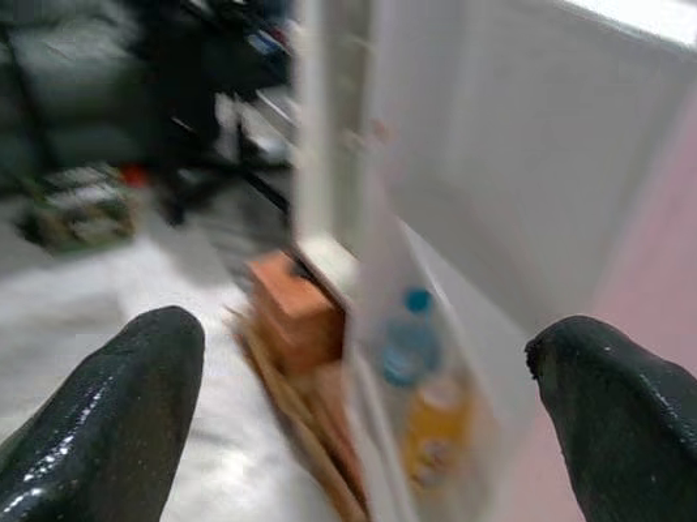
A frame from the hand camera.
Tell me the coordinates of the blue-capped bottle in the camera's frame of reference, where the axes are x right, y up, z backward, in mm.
(91, -39, -561)

